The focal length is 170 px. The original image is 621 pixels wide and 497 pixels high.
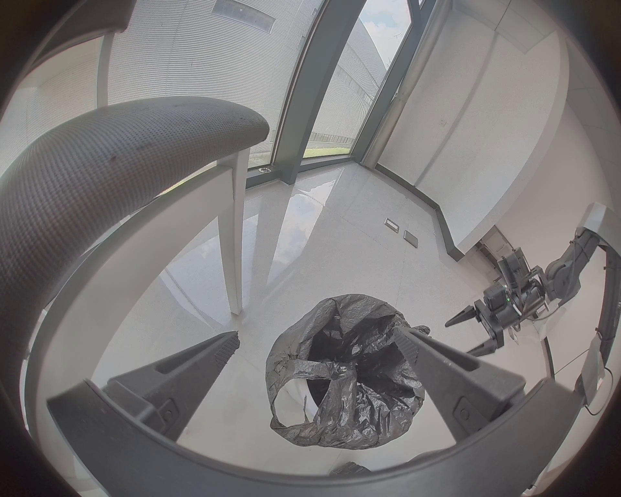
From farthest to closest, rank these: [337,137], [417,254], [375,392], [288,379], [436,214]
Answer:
1. [436,214]
2. [337,137]
3. [417,254]
4. [375,392]
5. [288,379]

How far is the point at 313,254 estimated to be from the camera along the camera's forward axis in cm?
65.7

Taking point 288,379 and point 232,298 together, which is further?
point 232,298

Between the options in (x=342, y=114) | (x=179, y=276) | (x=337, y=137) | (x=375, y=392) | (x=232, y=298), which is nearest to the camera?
(x=375, y=392)

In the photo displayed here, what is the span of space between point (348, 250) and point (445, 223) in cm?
152.6

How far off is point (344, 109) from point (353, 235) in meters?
1.205

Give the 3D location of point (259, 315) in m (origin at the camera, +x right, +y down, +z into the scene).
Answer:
(-0.142, 0.184, 0.433)

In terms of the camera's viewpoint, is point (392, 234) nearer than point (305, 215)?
No

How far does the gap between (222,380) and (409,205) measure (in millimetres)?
1961

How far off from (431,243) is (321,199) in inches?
37.88

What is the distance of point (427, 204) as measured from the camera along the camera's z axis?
202.5 cm

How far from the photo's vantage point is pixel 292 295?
51.0 centimetres

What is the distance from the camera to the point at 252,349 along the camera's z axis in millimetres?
369

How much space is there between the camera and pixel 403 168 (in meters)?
2.006

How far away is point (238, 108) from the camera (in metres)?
0.101

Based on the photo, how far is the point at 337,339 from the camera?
27.2 cm

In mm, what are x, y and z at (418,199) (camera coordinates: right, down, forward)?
(1446, -669, 1960)

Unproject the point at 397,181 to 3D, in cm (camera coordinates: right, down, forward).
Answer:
(124.4, -96.9, 211.1)

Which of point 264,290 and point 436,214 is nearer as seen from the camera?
point 264,290

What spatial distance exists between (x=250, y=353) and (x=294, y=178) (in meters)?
0.923

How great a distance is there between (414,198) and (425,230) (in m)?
0.849

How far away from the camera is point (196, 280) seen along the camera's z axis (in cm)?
42.7

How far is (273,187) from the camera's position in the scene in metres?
0.892
